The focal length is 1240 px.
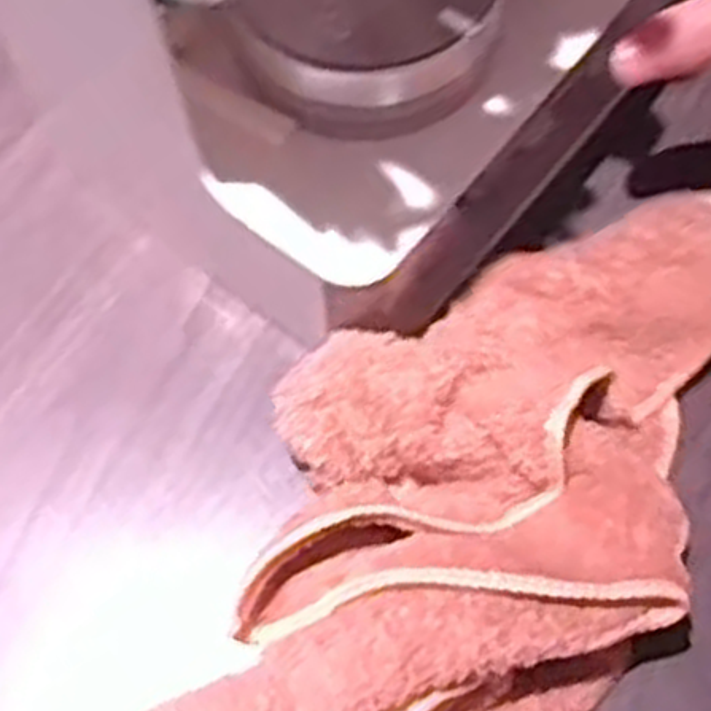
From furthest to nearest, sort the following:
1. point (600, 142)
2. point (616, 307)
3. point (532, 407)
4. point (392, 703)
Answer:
1. point (600, 142)
2. point (616, 307)
3. point (532, 407)
4. point (392, 703)

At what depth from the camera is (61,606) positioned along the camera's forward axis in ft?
1.157

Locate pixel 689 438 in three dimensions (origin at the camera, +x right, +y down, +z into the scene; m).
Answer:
(0.099, 0.025, 0.367)

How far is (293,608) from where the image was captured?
0.311 metres

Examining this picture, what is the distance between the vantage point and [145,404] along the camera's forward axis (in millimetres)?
381

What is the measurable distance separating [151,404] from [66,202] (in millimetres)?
75

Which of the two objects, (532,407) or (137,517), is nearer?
(532,407)

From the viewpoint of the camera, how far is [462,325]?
36.5 centimetres

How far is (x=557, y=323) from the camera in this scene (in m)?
0.364

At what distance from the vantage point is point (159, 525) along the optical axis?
364mm

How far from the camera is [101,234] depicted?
403 mm

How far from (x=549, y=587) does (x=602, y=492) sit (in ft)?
0.120

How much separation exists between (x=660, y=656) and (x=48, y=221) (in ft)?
0.762

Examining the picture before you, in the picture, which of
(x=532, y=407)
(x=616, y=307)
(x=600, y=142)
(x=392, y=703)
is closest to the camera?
(x=392, y=703)

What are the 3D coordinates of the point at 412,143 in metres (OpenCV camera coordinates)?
(0.015, -0.056, 0.337)

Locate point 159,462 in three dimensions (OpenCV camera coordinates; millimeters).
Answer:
(-59, 32, 374)

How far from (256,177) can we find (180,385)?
0.082m

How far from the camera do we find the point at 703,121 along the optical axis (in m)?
0.410

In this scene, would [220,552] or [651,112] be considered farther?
[651,112]

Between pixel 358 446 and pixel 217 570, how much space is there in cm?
5.9

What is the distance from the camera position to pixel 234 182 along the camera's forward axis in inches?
13.01
